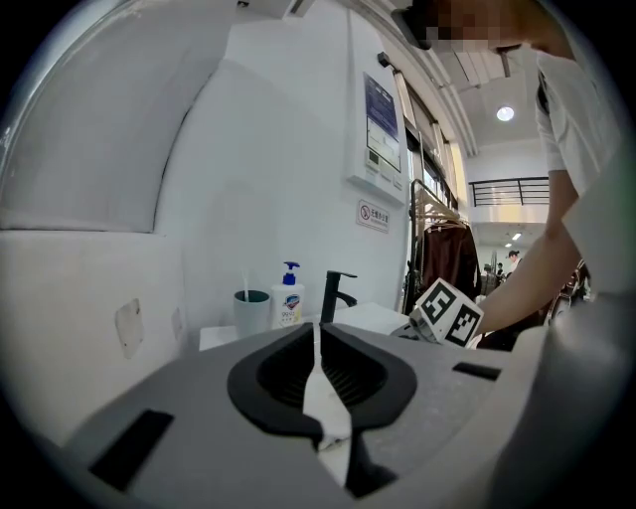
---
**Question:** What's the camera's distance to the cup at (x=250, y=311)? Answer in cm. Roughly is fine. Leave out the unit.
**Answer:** 27

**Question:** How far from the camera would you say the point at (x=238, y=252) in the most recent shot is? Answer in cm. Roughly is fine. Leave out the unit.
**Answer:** 39

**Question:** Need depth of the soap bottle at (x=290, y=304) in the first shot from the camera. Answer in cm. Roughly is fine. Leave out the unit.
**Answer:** 34

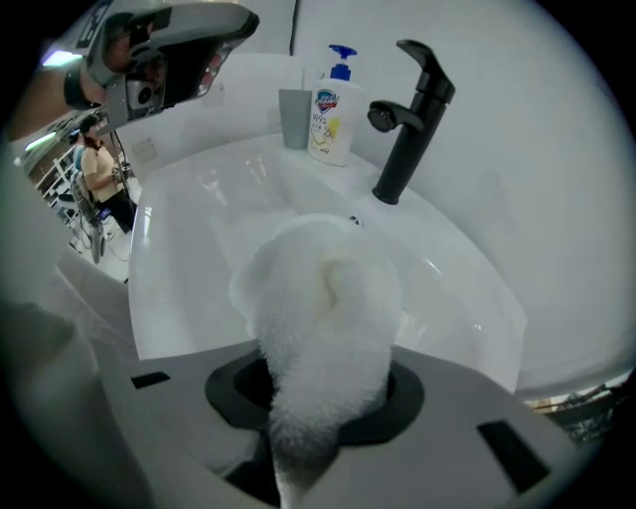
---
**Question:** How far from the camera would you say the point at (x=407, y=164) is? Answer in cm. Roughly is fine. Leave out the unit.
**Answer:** 16

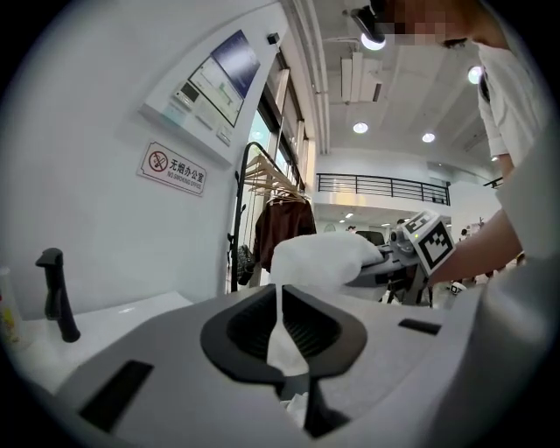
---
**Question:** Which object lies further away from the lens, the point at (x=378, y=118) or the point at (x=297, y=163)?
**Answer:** point at (x=378, y=118)

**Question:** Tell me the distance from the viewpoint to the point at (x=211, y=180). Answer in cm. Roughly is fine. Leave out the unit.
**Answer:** 52

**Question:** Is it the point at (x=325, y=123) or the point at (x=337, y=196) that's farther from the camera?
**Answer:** point at (x=337, y=196)

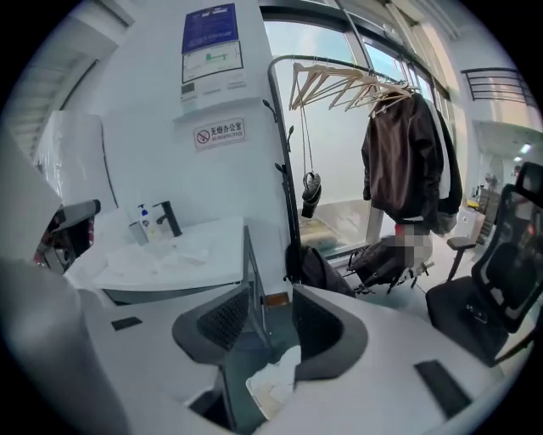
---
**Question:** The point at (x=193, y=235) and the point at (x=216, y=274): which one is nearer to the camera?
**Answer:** point at (x=216, y=274)

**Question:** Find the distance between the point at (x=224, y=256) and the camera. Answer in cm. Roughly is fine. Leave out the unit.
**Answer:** 37

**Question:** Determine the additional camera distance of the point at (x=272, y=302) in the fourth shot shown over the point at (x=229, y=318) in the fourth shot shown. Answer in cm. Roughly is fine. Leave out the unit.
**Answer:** 80

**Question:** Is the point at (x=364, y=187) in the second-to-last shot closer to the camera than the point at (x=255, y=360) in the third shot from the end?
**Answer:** no

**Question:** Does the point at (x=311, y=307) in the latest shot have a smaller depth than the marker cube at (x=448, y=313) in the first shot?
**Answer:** yes

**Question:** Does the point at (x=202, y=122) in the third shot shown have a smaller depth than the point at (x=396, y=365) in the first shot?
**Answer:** no

